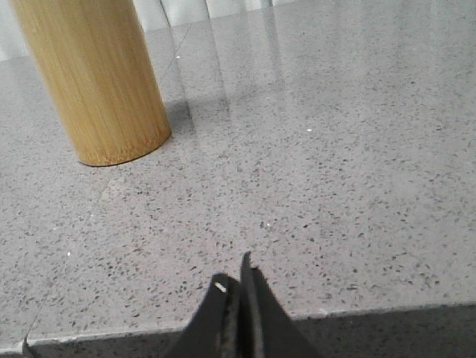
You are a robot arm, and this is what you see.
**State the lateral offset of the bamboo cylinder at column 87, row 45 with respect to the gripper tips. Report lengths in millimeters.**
left: 98mm

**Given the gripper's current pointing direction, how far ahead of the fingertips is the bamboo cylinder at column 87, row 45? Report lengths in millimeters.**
roughly 189mm

